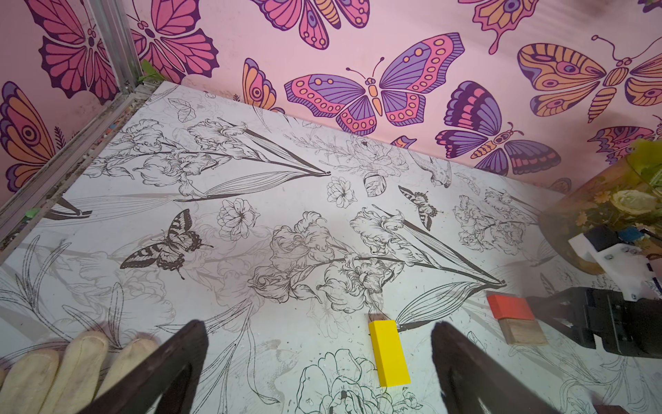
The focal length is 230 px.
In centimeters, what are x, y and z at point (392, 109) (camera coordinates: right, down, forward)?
(15.7, -19.1, 50.5)

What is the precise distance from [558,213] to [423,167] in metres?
0.290

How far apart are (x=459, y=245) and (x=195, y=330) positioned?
44.0 centimetres

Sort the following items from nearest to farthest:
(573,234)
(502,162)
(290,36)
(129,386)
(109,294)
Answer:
1. (129,386)
2. (109,294)
3. (290,36)
4. (573,234)
5. (502,162)

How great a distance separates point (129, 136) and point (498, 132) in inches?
28.88

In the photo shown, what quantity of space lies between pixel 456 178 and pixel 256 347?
0.514 meters

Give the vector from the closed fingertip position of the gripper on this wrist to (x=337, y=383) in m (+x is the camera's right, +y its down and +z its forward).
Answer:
(0.018, 0.129, 0.152)

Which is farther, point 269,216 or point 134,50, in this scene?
point 134,50

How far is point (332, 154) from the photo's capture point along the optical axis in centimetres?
45.9

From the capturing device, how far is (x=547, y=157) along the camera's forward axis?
588 mm

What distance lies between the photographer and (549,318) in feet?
1.101

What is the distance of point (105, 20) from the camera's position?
1.255 feet

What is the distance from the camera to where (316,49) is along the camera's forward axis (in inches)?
16.84

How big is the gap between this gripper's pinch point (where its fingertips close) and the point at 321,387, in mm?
195

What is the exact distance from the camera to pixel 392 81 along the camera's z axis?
1.520 ft

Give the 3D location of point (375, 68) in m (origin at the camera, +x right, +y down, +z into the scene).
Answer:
(0.106, -0.243, 0.446)

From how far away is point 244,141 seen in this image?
0.413 metres

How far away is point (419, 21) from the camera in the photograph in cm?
39.0

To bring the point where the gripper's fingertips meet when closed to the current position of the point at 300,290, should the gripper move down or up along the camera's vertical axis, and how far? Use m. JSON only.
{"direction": "down", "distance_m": 0.052}

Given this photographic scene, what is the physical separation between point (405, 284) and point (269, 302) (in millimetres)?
196

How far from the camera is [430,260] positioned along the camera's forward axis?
375 mm

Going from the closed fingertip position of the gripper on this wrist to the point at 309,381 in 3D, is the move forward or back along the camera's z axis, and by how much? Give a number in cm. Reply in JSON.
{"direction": "forward", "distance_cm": 14.5}

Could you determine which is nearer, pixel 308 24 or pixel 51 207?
pixel 51 207

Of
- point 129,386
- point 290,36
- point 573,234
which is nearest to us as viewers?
point 129,386

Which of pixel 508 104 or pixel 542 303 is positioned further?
pixel 508 104

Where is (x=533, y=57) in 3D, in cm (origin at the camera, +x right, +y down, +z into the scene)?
(39.0, -24.9, 42.4)

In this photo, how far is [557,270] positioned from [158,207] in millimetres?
692
